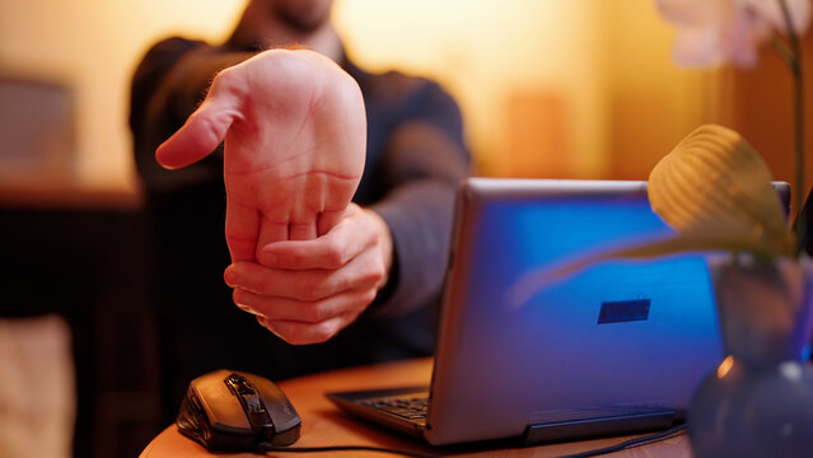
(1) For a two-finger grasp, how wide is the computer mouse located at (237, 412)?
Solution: 6 centimetres wide.
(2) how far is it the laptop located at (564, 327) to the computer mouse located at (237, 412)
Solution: approx 27 centimetres
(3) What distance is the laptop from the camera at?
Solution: Roughly 91 centimetres from the viewpoint.
